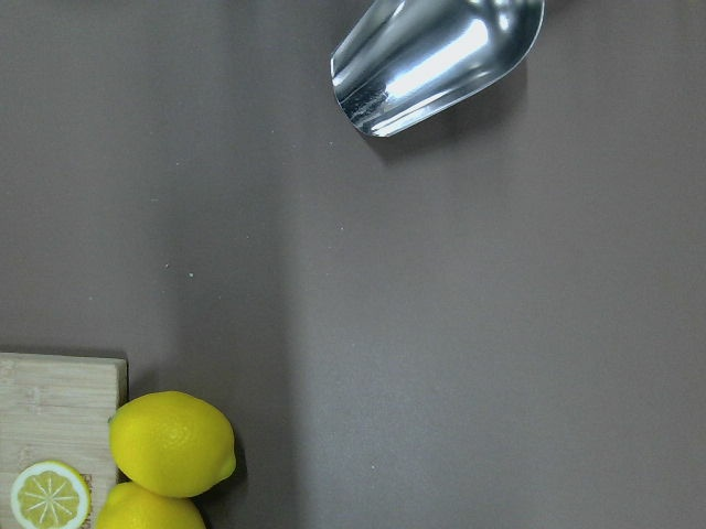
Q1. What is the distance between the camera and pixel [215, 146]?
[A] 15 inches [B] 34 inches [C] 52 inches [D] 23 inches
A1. [A] 15 inches

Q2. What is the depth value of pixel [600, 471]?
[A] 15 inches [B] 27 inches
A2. [A] 15 inches

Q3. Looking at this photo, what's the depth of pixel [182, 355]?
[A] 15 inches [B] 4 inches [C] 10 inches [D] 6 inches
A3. [A] 15 inches

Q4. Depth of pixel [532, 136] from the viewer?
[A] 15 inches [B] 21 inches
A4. [A] 15 inches

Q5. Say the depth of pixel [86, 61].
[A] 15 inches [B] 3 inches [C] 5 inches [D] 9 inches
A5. [A] 15 inches

